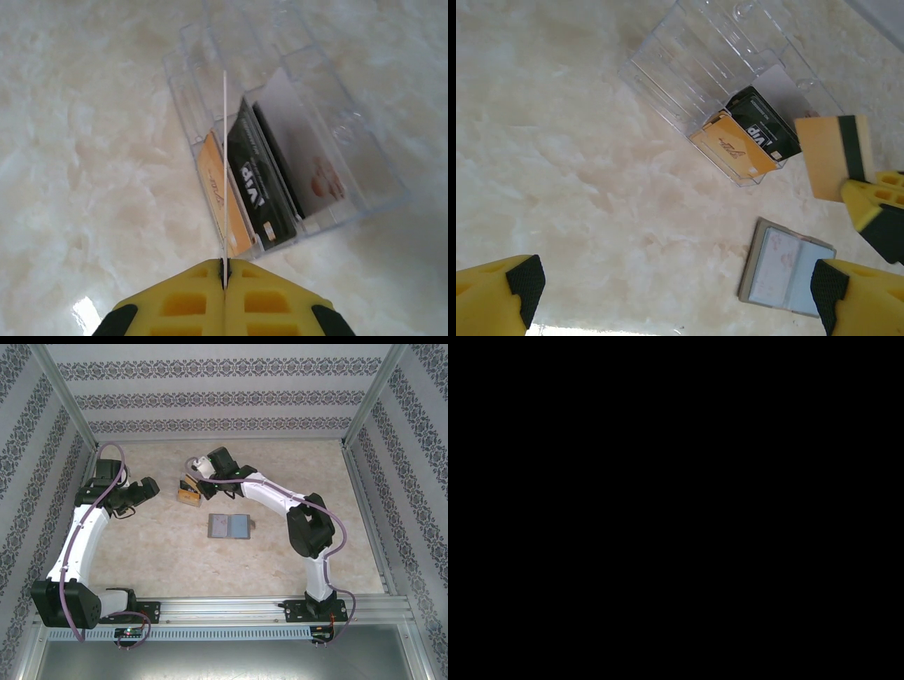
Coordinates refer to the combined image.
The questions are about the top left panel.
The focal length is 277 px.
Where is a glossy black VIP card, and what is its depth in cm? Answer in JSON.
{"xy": [258, 183], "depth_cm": 18.1}
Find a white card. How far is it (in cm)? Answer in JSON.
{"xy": [308, 158], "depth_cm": 15.3}
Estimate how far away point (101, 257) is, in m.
0.234
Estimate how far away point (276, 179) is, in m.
0.164
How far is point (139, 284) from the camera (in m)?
0.223
